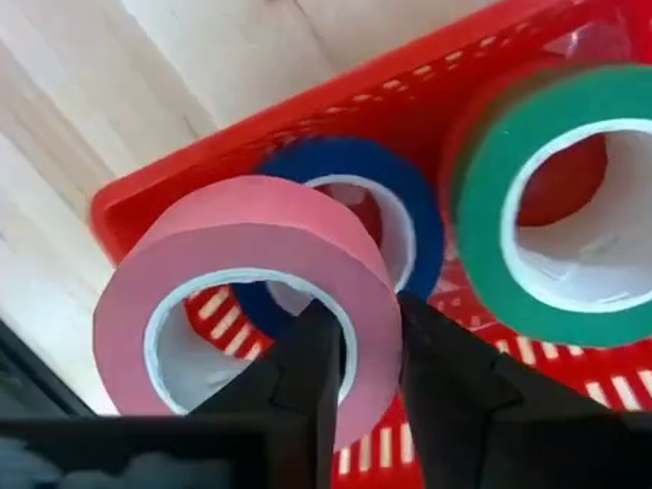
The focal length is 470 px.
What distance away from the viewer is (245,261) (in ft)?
0.28

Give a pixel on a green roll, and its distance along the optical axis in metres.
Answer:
(610, 197), 0.139 metres

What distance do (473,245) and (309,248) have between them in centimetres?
4.7

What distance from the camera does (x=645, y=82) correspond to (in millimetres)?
95

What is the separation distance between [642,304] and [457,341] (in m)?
0.07

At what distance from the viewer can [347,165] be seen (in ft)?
0.41

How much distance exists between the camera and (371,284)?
90mm

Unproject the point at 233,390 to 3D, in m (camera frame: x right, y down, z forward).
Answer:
(-0.012, 0.020, 0.064)

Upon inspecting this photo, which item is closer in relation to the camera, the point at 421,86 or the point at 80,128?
the point at 421,86

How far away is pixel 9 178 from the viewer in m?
0.19

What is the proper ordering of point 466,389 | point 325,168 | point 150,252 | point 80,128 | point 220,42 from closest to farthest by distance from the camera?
point 466,389 → point 150,252 → point 325,168 → point 220,42 → point 80,128

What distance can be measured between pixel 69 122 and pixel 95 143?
0.01 m

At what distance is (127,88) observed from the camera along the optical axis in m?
0.16

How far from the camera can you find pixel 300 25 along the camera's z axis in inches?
5.69

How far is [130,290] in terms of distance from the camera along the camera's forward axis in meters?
0.09

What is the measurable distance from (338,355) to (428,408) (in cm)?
1.9

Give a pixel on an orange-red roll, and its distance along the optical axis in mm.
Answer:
(552,182), 146 mm

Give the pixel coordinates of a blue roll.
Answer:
[355, 197]

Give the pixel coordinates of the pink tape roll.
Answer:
(249, 312)

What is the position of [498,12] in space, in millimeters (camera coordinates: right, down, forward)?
(33, -44, 88)
